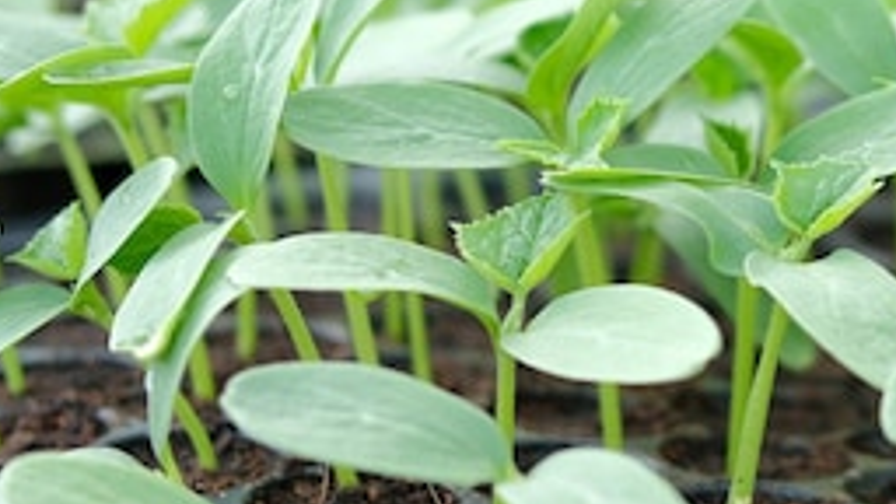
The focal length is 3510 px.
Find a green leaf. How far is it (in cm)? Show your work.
Position in the image: (369, 421)
Edges: (225, 390), (512, 456)
Apparent span = √((512 - 225)² + (456 - 390)²) = 294 px
True span ≈ 4.0 cm
Distance from the camera = focal length · true span / apparent span = 3510 · 4.0 / 294 = 47.8 cm
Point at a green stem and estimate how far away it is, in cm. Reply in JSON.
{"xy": [747, 463], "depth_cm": 53.0}
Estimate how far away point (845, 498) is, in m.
0.582
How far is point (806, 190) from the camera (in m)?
0.515
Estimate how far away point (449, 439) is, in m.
0.476
